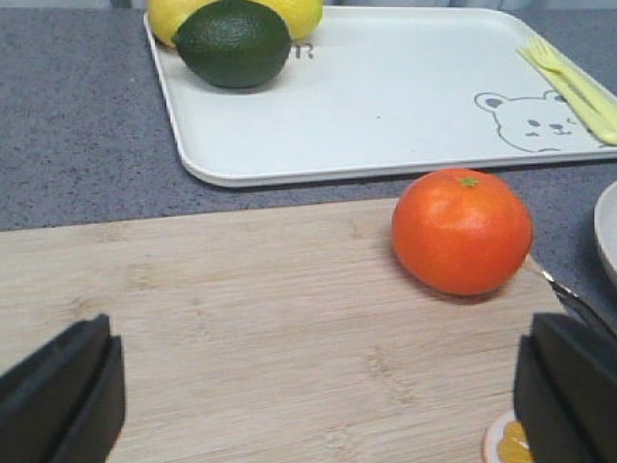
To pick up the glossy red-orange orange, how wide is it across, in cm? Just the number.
7.1

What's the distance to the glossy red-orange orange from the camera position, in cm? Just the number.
33.8

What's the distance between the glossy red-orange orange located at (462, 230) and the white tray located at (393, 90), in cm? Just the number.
25.2

